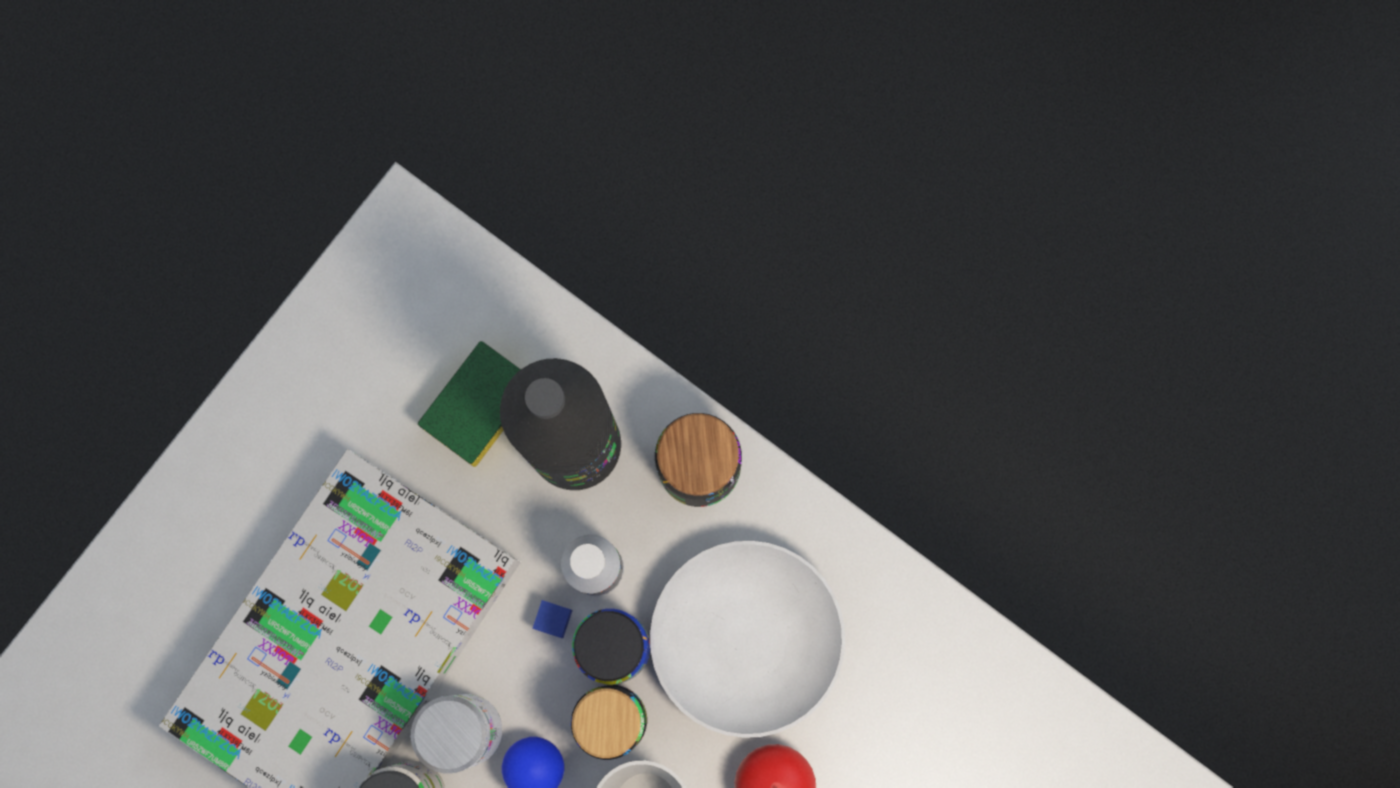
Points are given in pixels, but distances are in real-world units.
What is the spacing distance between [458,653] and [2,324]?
1166mm

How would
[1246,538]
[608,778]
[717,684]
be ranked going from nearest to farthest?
1. [608,778]
2. [717,684]
3. [1246,538]

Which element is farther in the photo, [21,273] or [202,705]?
[21,273]

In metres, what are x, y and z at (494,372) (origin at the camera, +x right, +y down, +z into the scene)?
(-0.192, -0.020, 1.740)

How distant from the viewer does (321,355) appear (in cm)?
177.7

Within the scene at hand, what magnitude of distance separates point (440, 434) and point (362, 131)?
98.0 centimetres

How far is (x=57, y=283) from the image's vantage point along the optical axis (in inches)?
101.13

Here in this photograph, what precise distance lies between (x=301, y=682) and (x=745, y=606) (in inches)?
16.15

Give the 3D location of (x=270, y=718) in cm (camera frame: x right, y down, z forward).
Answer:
(-38.6, 29.2, 167.7)

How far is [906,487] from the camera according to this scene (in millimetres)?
2515

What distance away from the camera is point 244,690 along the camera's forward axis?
1.68 metres

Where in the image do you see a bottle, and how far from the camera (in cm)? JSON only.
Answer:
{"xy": [592, 565], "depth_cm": 162.8}

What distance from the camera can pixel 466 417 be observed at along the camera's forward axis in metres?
1.74

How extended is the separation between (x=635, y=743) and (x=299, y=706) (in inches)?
12.12

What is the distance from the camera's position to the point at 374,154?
2590mm

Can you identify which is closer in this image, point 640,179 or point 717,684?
point 717,684

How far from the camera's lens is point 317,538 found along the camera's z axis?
170.0cm

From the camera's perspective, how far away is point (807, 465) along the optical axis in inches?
99.24
